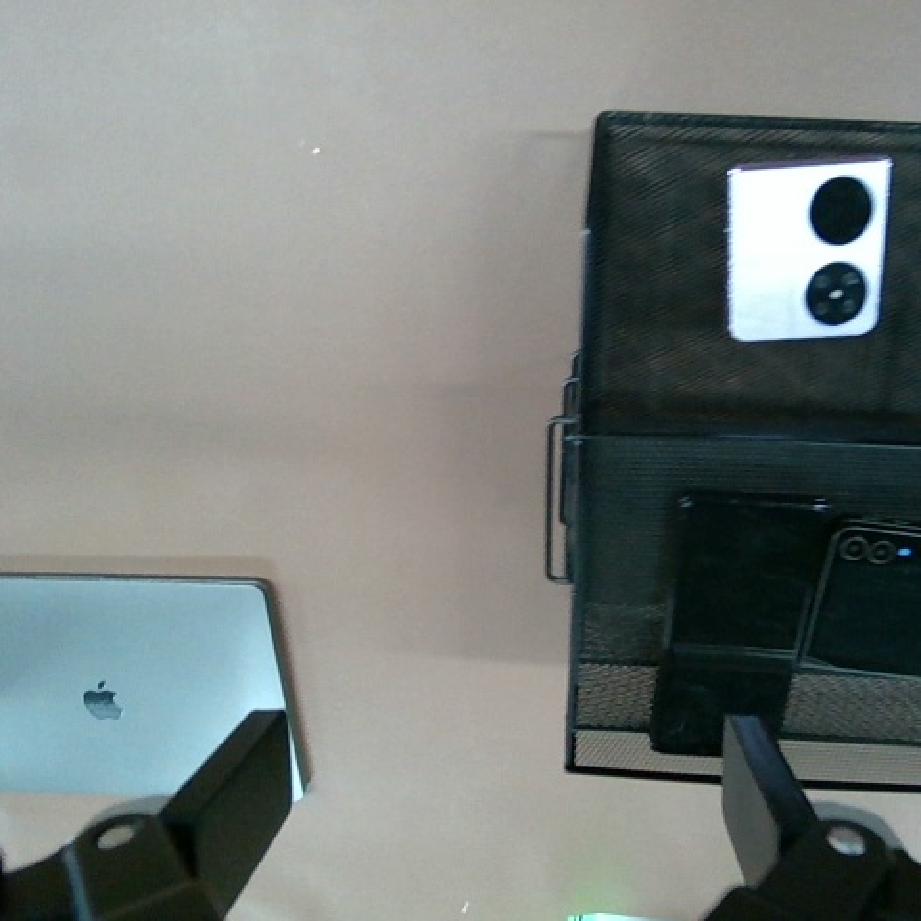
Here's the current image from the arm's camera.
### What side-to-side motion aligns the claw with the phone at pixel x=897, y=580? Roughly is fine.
right 18cm

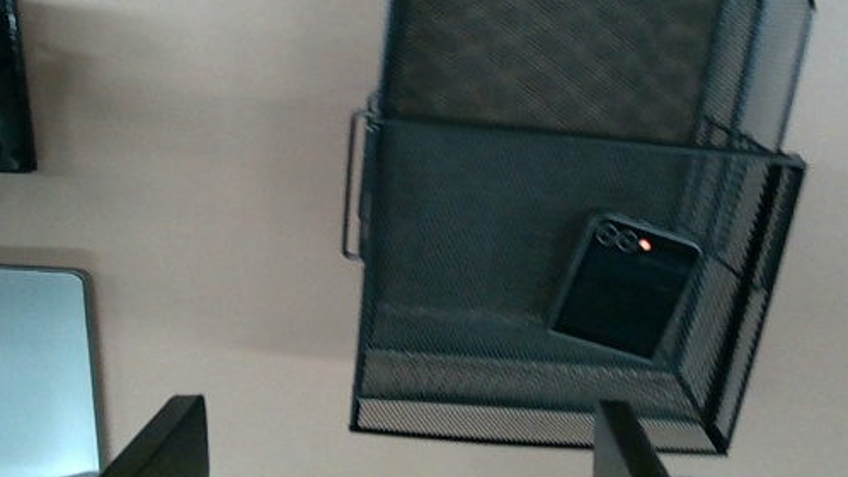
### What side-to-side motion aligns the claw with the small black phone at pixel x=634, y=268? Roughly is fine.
right 12cm

